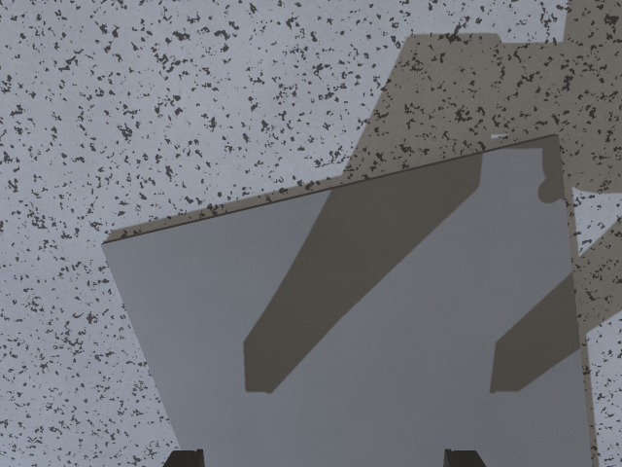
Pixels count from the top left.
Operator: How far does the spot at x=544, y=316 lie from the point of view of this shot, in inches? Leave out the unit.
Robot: 4.4
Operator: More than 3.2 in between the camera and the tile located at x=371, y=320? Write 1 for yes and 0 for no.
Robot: 1
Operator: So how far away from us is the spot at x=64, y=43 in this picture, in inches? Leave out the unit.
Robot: 3.9
